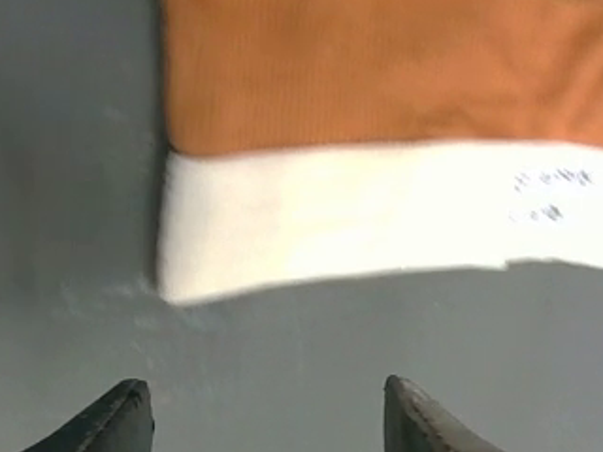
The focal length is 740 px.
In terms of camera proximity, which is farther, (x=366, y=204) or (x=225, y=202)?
(x=366, y=204)

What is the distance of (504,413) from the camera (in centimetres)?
27.0

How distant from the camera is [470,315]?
0.800 feet

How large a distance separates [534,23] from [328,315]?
0.329 ft

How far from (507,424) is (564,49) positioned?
0.135 metres

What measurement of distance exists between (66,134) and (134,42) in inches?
0.97

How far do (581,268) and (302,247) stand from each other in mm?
125

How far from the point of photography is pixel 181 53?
0.163m

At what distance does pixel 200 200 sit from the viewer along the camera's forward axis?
0.174 m

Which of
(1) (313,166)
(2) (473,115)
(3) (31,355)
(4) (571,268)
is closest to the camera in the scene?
(3) (31,355)

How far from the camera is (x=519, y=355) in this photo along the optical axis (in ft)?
0.868

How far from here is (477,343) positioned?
0.250m

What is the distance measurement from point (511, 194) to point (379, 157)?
5.2cm

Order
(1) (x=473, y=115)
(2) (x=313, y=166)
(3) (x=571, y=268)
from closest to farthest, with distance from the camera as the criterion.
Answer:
(2) (x=313, y=166) → (1) (x=473, y=115) → (3) (x=571, y=268)

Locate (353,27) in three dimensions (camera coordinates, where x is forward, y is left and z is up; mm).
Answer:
(184, -12, 48)

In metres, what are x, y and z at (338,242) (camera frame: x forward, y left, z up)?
(0.201, -0.010, -0.005)

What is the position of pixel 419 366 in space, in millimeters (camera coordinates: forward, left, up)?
(238, -38, -46)

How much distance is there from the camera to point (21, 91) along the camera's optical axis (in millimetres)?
150

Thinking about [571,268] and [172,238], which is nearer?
[172,238]

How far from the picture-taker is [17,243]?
158 millimetres

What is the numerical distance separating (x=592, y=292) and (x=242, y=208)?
158 mm

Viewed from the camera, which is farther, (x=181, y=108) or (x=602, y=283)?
(x=602, y=283)

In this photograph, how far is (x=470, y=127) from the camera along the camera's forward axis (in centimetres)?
21.3
